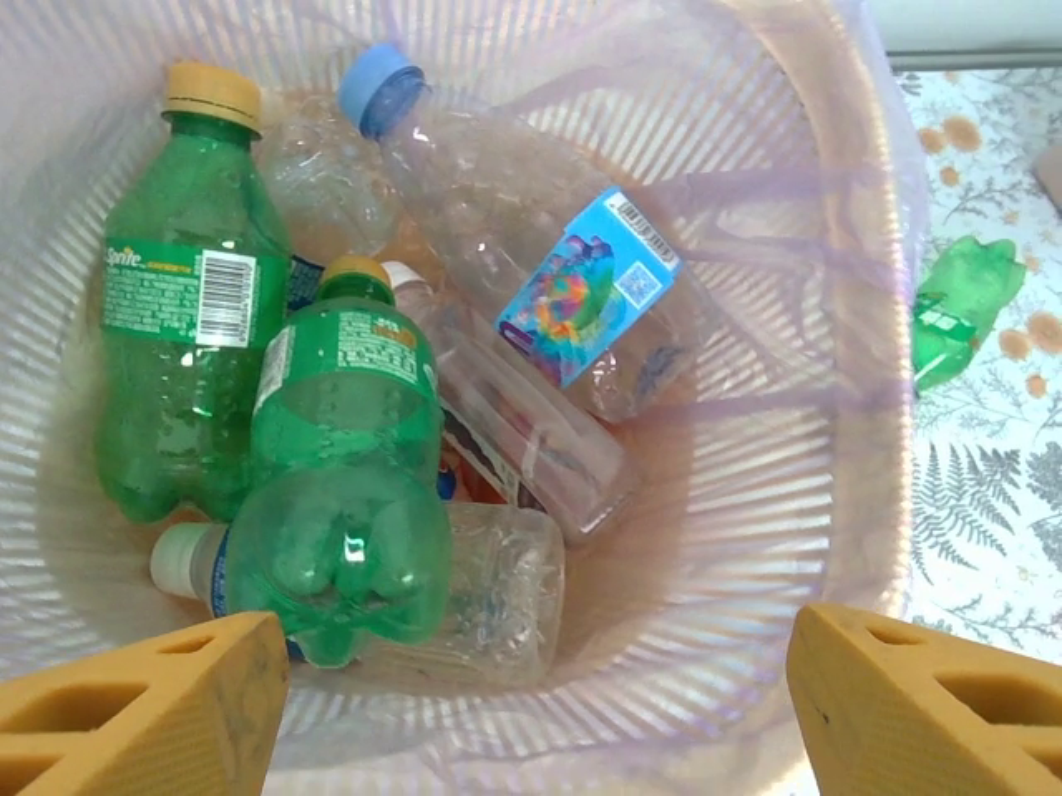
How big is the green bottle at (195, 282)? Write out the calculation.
Physical span ≈ 15.2 cm
Endpoints: (187, 500), (204, 66)
Apparent span = √((204 − 187)² + (500 − 66)²) = 434 px
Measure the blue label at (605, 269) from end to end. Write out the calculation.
Physical span ≈ 6.8 cm
Endpoints: (521, 354), (652, 223)
Apparent span = √((652 − 521)² + (354 − 223)²) = 185 px
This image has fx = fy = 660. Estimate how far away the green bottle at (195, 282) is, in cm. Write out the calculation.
Distance from the camera = focal length × physical span / apparent span = 660 × 15.2 / 434 = 23.1 cm
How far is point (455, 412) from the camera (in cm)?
28.0
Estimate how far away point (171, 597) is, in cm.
24.1
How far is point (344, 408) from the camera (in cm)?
19.2
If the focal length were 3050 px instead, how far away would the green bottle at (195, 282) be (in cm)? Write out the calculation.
Distance from the camera = focal length × physical span / apparent span = 3050 × 15.2 / 434 = 106.8 cm
